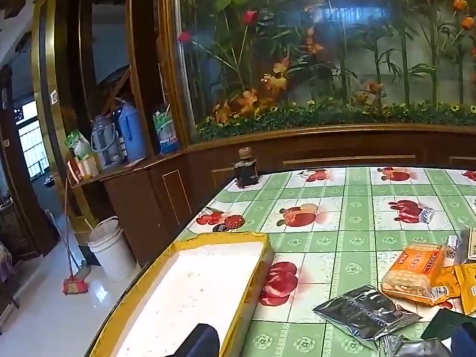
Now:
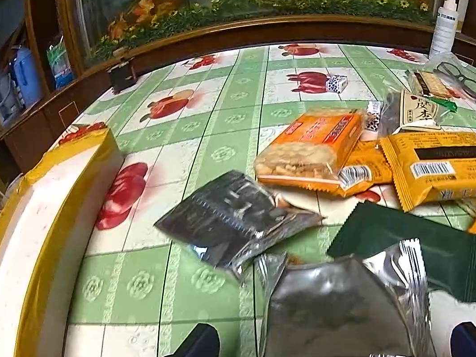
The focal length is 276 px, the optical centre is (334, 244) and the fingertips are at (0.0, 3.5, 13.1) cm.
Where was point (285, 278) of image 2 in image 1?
[401, 346]
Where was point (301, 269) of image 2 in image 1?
[410, 343]
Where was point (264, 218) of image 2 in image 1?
[390, 316]
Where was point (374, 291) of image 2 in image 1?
[446, 356]
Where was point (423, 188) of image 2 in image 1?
out of view
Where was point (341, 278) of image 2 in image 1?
[429, 348]
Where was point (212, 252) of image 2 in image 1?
[360, 331]
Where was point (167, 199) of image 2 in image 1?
[318, 294]
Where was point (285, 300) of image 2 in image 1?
out of view
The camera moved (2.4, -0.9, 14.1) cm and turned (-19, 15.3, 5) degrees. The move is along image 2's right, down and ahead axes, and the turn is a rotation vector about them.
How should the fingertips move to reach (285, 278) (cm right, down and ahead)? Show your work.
Match in image 1: (401, 346)
Lens distortion: too large to triangulate
Estimated depth ≈ 13.7 cm
Right of the camera = (x - centre x) · depth / focal length = (285 - 334) · 13.7 / 276 = -2.4 cm
Down from the camera = (y - centre y) · depth / focal length = (278 - 244) · 13.7 / 276 = 1.7 cm
From the fingertips = (right, down, depth) - fingertips = (-2.4, 1.7, 13.7) - (0.0, 3.5, 13.1) = (-2.4, -1.8, 0.6) cm
Would closing now pinch that exact spot? maybe
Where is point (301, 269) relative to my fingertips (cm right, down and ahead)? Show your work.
Match in image 1: (410, 343)
Lens distortion: too large to triangulate
Estimated depth ≈ 13.9 cm
Right of the camera = (x - centre x) · depth / focal length = (301 - 334) · 13.9 / 276 = -1.7 cm
Down from the camera = (y - centre y) · depth / focal length = (269 - 244) · 13.9 / 276 = 1.3 cm
From the fingertips = (right, down, depth) - fingertips = (-1.7, 1.3, 13.9) - (0.0, 3.5, 13.1) = (-1.7, -2.2, 0.8) cm
Would closing now pinch that exact spot? no
